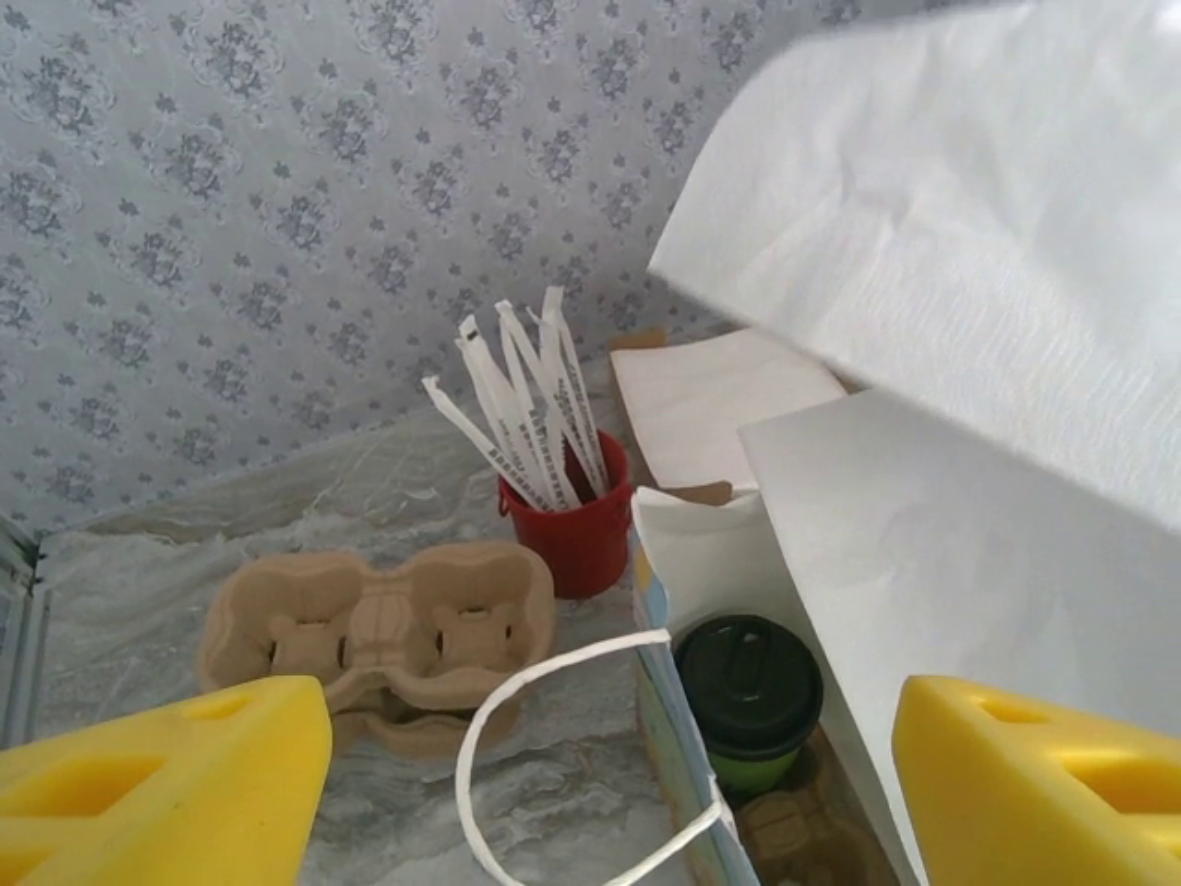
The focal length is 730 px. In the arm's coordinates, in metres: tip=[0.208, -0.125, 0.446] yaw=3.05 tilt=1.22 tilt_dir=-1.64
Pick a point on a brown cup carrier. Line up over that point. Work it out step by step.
Brown cup carrier: pixel (408, 646)
Where the gripper would land: below the picture
Error right in the picture ≈ -0.143 m
Error up in the picture ≈ 0.181 m
Picture right, in the arm's axes = (cos(yaw), sin(yaw)) = (cos(3.05), sin(3.05)) = (-0.996, 0.091)
Picture up, in the arm's axes = (-sin(yaw), cos(yaw)) = (-0.091, -0.996)
Move = error right × picture right + error up × picture up = -0.143 × (-0.996, 0.091) + 0.181 × (-0.091, -0.996) = (0.126, -0.193) m
New position = tip + move = (0.208, -0.125) + (0.126, -0.193) = (0.334, -0.318) m
Length of the move = √(0.126² + (-0.193)²) = 0.230 m
Already lined up (within 0.02 m)? 0.230 ≥ 0.02, so no
